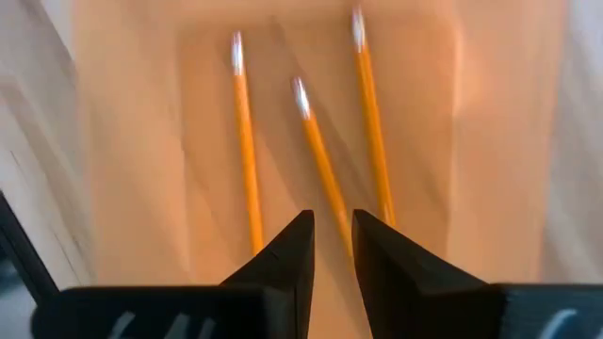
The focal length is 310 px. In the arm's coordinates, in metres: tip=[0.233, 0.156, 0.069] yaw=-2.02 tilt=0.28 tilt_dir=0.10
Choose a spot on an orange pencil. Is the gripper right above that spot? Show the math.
Orange pencil: pixel (313, 132)
Spot straight below the gripper: (342, 183)
Error right in the picture ≈ -0.019 m
Error up in the picture ≈ 0.032 m
Picture right, in the arm's axes = (cos(yaw), sin(yaw)) = (cos(-2.02), sin(-2.02)) = (-0.434, -0.901)
Picture up, in the arm's axes = (-sin(yaw), cos(yaw)) = (0.901, -0.434)
Move = error right × picture right + error up × picture up = -0.019 × (-0.434, -0.901) + 0.032 × (0.901, -0.434) = (0.037, 0.003) m
Target = tip + move = (0.233, 0.156) + (0.037, 0.003) = (0.270, 0.159) m
Distance to move = √(0.037² + 0.003²) = 0.037 m
Lined up (within 0.02 m)? 0.037 ≥ 0.02, so no
